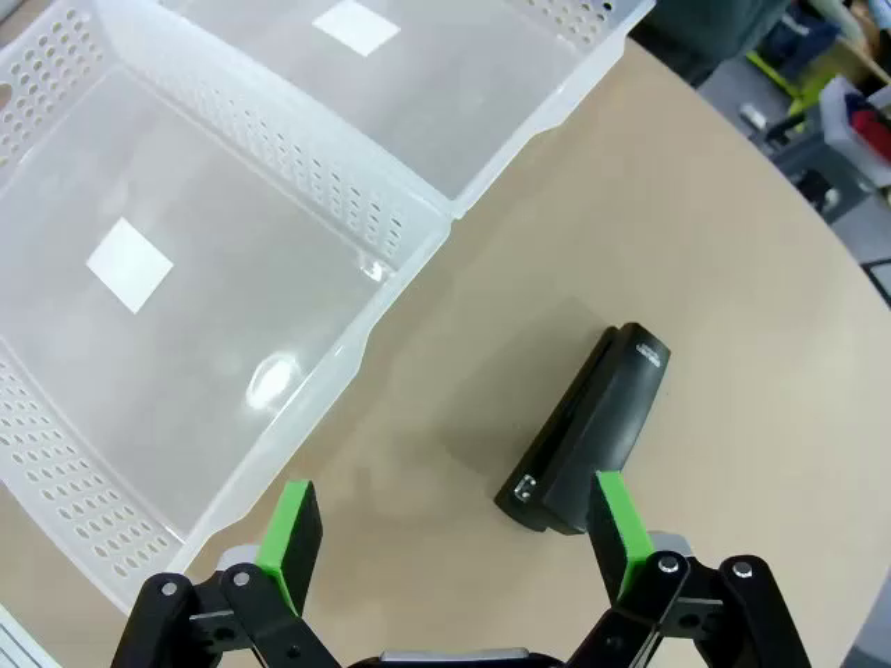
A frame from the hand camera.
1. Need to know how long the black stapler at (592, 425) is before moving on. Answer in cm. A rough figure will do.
I'd guess 12 cm.
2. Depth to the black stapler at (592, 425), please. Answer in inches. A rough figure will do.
Depth: 9 in.
